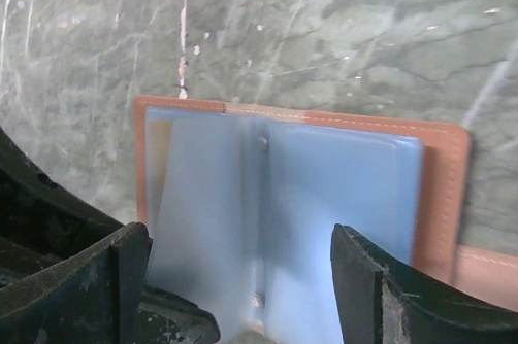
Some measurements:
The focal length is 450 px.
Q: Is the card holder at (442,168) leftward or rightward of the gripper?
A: From what I can see, right.
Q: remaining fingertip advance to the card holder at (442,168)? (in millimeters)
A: 18 millimeters more.
